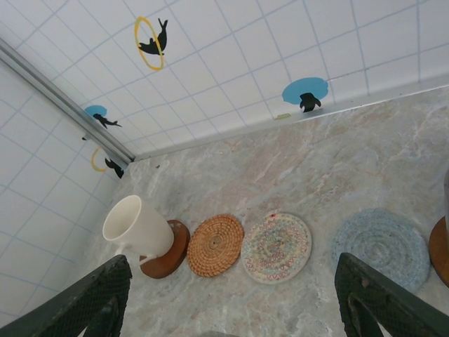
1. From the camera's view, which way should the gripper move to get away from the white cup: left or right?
right
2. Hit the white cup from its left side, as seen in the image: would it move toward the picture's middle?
yes
